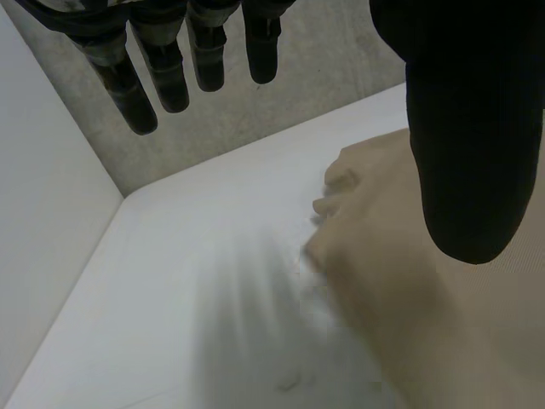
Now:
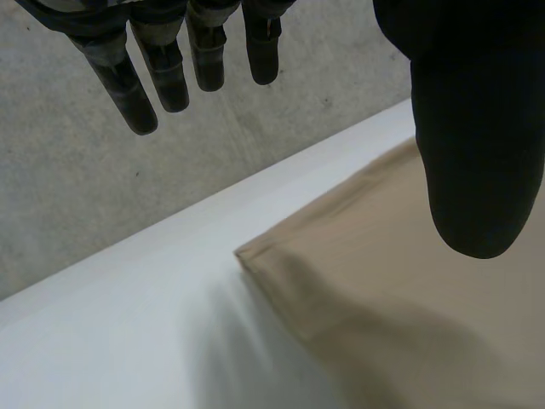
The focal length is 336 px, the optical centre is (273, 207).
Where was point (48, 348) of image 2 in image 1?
[210, 220]
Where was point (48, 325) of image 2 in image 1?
[200, 205]
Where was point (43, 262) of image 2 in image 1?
[176, 158]
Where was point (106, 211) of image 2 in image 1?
[229, 120]
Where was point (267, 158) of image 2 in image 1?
[378, 83]
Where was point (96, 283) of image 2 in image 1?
[230, 179]
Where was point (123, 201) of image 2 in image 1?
[244, 112]
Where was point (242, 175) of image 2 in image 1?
[351, 97]
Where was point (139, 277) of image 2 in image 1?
[271, 177]
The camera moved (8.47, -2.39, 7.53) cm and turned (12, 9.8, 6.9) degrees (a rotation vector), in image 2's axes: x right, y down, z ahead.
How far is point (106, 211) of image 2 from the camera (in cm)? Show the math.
Match in image 1: (229, 120)
Lens distortion: small
Without the rotation = (229, 120) rotated by (-12, -9.8, -6.9) degrees = (165, 200)
Shift in x = 165 - 106 = 59 px
Pixels from centre = 165 - 273 = -108 px
Depth = (focal length * move right - pixels from centre * move ahead) / shift = (336 * 8.47 - (-108) * 7.53) / 59 = (2845.92 - (-813.24)) / 59 = 3659.16 / 59 = 62.0 cm
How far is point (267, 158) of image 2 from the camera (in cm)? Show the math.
Match in image 1: (378, 83)
Lens distortion: small
Without the rotation = (378, 83) rotated by (-12, -9.8, -6.9) degrees = (304, 154)
Shift in x = 304 - 267 = 37 px
Pixels from centre = 304 - 273 = 31 px
Depth = (focal length * move right - pixels from centre * move ahead) / shift = (336 * 8.47 - 31 * 7.53) / 37 = (2845.92 - 233.43) / 37 = 2612.49 / 37 = 70.6 cm
